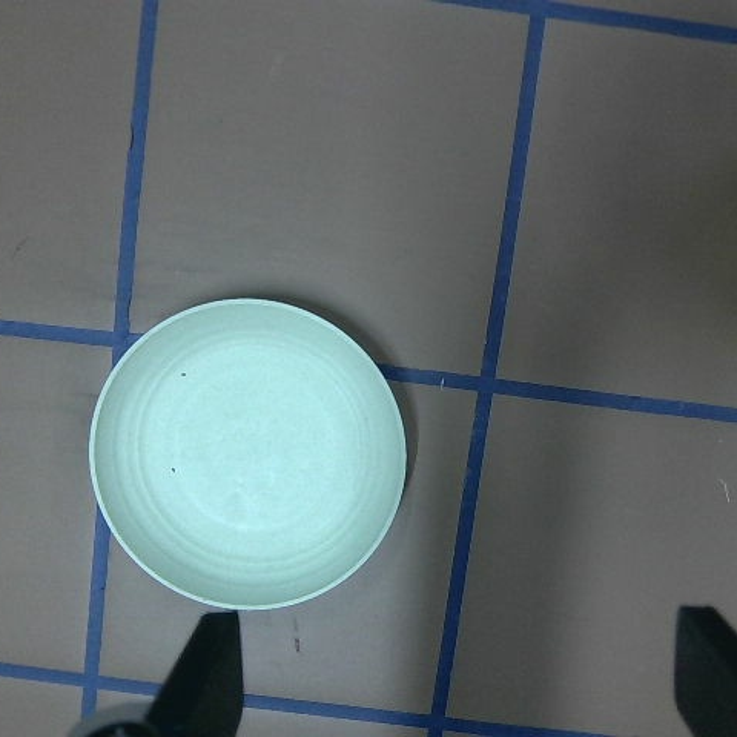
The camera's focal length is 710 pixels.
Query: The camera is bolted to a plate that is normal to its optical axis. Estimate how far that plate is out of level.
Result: 7°
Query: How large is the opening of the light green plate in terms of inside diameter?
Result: 0.193 m
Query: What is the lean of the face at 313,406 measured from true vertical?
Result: 89°
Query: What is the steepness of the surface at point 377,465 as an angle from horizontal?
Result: 27°
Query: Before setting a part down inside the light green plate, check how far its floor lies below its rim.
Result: 0.023 m
